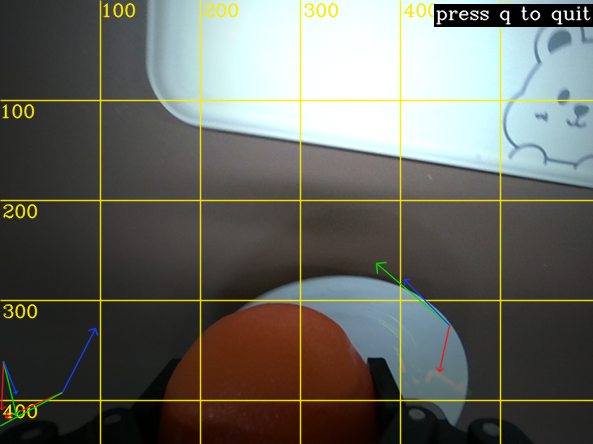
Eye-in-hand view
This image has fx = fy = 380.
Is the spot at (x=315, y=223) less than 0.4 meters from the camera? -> yes
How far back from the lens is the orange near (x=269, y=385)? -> Its depth is about 0.105 meters.
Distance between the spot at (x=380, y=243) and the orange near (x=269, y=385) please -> Around 0.208 meters.
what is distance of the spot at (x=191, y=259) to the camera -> That's 0.290 meters.
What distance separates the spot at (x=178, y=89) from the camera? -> 0.250 meters from the camera.
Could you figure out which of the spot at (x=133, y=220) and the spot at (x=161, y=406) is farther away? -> the spot at (x=133, y=220)
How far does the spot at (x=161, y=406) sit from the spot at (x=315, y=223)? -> 0.183 meters
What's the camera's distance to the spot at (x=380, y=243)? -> Roughly 0.296 meters.
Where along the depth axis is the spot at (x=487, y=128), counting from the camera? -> 0.271 meters or so.
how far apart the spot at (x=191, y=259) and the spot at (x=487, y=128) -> ~0.241 meters
